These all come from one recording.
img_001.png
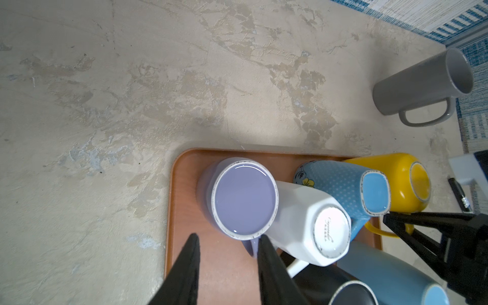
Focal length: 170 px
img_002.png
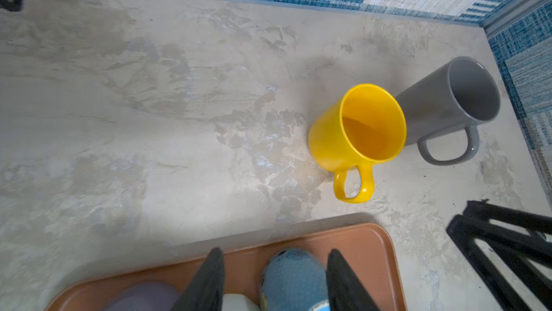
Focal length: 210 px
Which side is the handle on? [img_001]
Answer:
Right
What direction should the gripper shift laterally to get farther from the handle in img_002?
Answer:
Left
